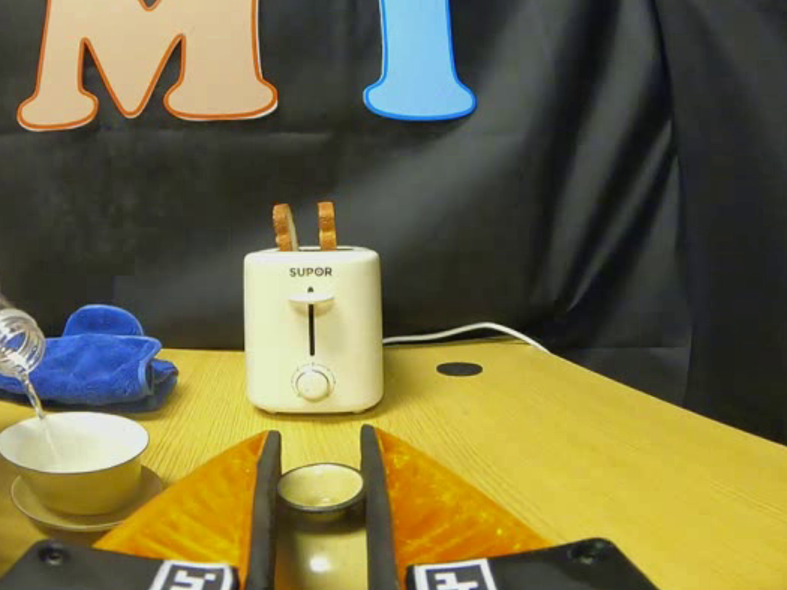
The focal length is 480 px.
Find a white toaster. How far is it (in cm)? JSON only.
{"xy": [309, 288], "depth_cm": 41.4}
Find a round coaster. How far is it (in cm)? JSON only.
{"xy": [83, 524], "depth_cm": 19.2}
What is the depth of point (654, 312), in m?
0.653
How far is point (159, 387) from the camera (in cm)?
46.2
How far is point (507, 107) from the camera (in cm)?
65.5
